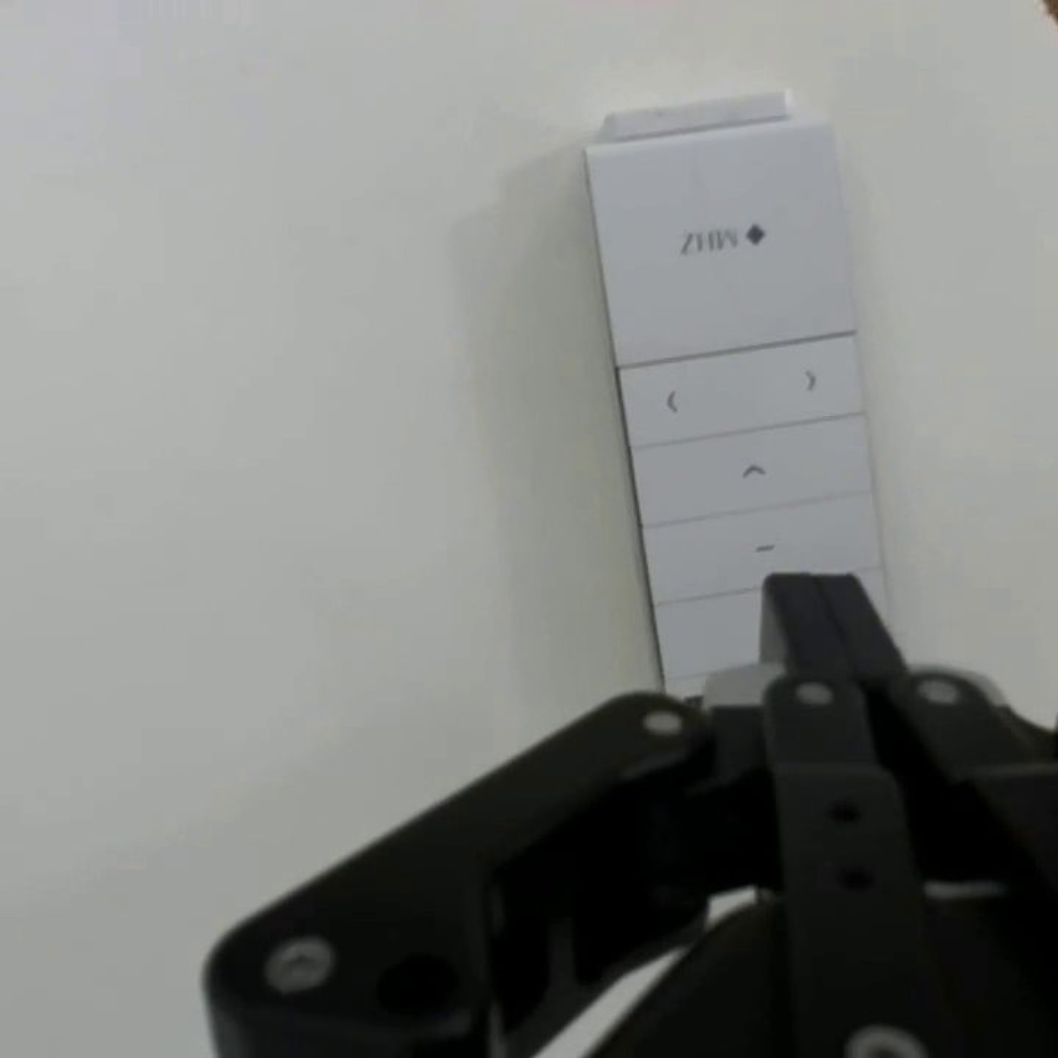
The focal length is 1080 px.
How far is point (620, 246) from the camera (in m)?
0.180
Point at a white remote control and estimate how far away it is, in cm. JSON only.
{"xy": [738, 443], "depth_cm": 18.5}
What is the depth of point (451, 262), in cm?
19.3
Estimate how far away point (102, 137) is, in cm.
18.6
